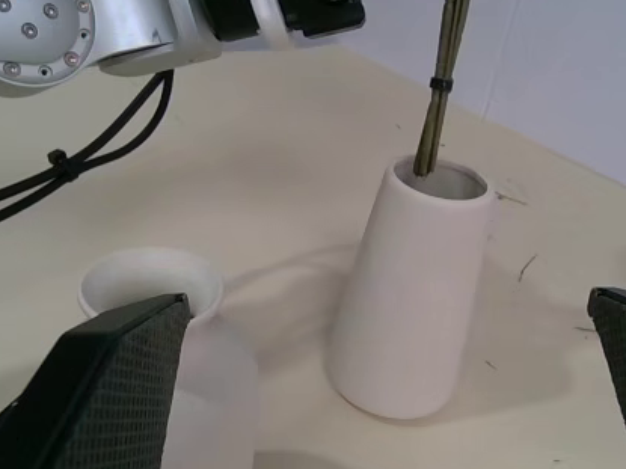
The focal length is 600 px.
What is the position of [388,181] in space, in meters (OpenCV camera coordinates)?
(0.038, -0.026, 0.300)

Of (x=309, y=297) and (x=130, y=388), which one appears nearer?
(x=130, y=388)

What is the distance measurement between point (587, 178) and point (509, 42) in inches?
8.14

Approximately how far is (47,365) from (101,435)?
0.42 inches

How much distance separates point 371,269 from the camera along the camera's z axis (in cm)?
31.7

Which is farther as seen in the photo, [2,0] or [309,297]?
[309,297]

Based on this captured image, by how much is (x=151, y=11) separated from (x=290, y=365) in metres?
0.214

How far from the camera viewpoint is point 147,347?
84mm

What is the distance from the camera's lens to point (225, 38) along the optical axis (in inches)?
11.01

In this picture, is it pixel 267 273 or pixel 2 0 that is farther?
pixel 267 273

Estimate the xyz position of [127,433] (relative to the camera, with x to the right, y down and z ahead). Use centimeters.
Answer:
(-2.4, 2.5, 7.5)

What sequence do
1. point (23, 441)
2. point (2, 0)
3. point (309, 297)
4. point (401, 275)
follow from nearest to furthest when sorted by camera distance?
point (23, 441) < point (2, 0) < point (401, 275) < point (309, 297)

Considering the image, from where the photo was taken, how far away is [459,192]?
0.315m

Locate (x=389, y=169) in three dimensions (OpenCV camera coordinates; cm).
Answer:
(3.9, -3.3, 30.3)

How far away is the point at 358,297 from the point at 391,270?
3.1 centimetres

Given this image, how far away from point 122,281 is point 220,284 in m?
0.035

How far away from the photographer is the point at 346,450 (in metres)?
0.318

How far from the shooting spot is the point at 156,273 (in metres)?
0.218

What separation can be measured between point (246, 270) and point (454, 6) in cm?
24.9

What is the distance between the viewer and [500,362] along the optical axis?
0.392m

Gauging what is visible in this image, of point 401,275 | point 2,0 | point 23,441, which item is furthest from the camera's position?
point 401,275

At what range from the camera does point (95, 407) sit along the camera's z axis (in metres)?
0.067

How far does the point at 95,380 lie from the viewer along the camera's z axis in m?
0.068
